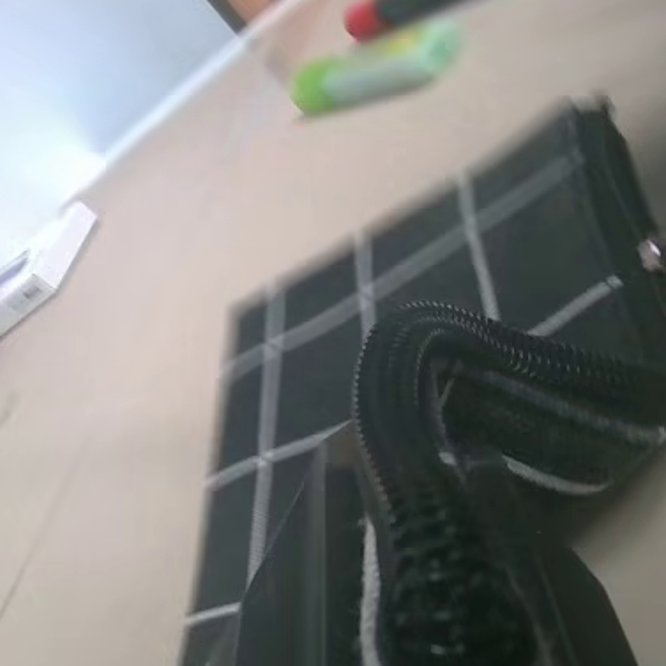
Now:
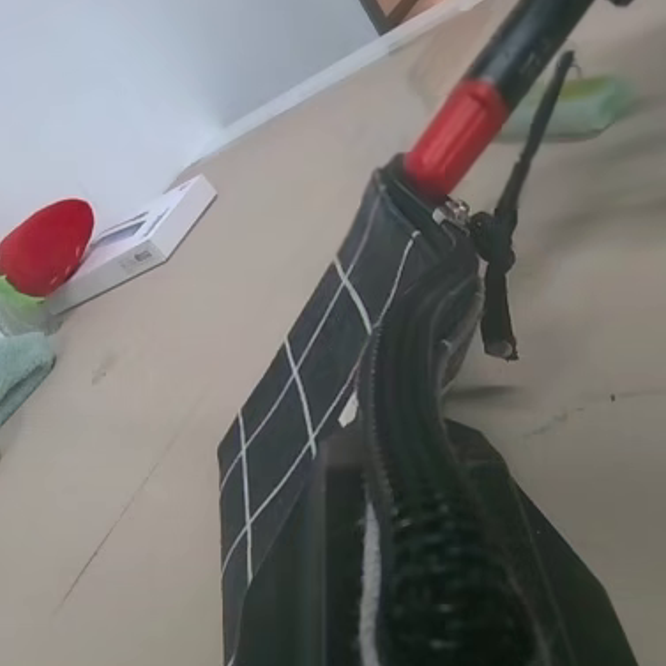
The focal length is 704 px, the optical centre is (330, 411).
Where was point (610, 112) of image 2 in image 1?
[441, 55]
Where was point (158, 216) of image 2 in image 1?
[40, 250]
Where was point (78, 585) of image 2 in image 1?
[1, 627]
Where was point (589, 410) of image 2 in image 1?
hidden
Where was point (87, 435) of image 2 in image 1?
out of view
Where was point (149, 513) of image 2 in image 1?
[61, 538]
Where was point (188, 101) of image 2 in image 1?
[56, 133]
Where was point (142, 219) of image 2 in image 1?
[25, 257]
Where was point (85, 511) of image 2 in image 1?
[1, 552]
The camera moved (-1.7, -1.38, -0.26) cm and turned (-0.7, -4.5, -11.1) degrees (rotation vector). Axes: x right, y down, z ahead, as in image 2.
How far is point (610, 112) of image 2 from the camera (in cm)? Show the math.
Match in image 1: (441, 55)
Lens distortion: small
Without the rotation = (441, 55) rotated by (0.7, 4.5, 11.1) degrees = (569, 71)
Shift in x = 569 - 610 = -41 px
Pixels from centre = 569 - 330 = 239 px
Depth = (focal length · move right - pixels from centre · move ahead) / shift = (704 · (-1.7) - 239 · (-0.26)) / (-41) = (-1196.8 - (-62.14)) / (-41) = -1134.66 / (-41) = 27.7 cm
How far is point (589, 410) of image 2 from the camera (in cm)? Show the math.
Match in image 1: hidden, so can't triangulate
Depth ≈ 17.3 cm
